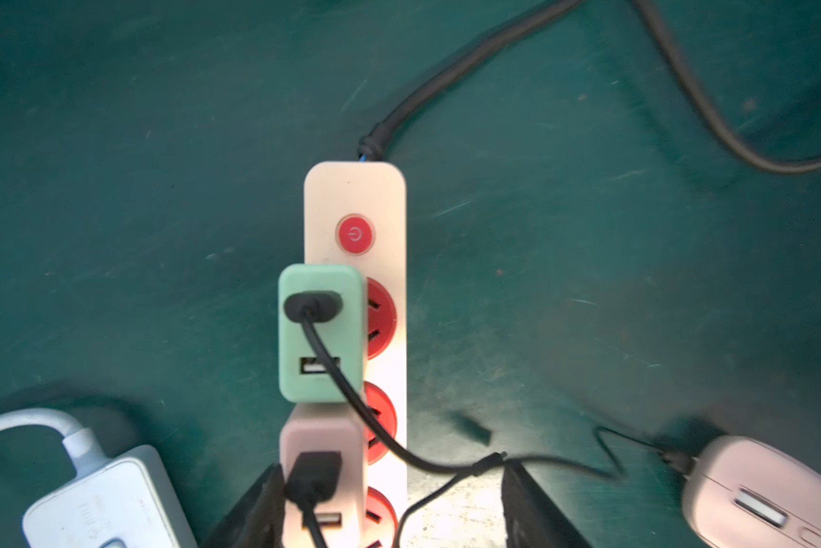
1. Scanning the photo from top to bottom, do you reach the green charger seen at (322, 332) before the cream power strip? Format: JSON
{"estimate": "no"}
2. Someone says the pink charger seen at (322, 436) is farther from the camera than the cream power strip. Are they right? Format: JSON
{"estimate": "no"}
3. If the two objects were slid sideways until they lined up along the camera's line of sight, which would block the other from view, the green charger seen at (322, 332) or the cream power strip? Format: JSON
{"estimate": "the green charger"}
